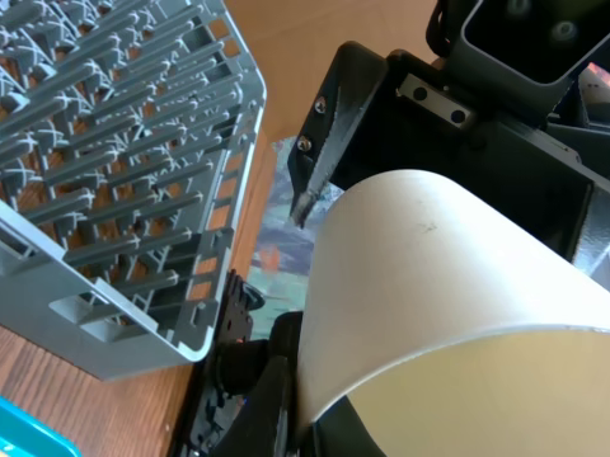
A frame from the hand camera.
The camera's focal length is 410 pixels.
<question>checking depth order, the spot at (x=508, y=180) or the spot at (x=220, y=394) nearer the camera?</question>
<answer>The spot at (x=508, y=180), by the look of it.</answer>
<question>closest to cam between the spot at (x=342, y=354) and the spot at (x=159, y=314)?</question>
<answer>The spot at (x=342, y=354), I think.</answer>
<question>At what distance from the camera does the spot at (x=526, y=102) appear? Answer in inches.</question>
<answer>About 6.8 in from the camera.</answer>
<question>In this photo, does the spot at (x=211, y=272) lie less than 36 in from the point the shot was taken from? Reply YES or NO.</question>
<answer>YES.</answer>
<question>The spot at (x=258, y=243) — depth? Answer in inches.</question>
<answer>I'd estimate 41.1 in.</answer>
<question>How much is the distance from the spot at (x=342, y=354) to the spot at (x=220, y=394)? Answer in inches.</question>
<answer>Best guess: 18.1 in.</answer>
<question>Distance of the spot at (x=159, y=314) relative to the spot at (x=258, y=243)? Answer in inches.</question>
<answer>Looks like 24.9 in.</answer>
